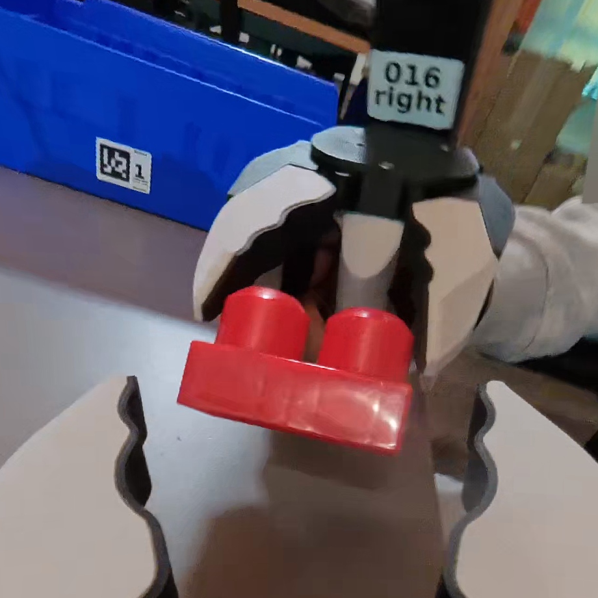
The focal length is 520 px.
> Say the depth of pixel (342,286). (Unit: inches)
9.2 inches
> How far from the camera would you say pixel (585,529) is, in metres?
0.074 metres
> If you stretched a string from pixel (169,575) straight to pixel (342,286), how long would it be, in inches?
6.9 inches
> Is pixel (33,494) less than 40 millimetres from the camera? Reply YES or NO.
NO
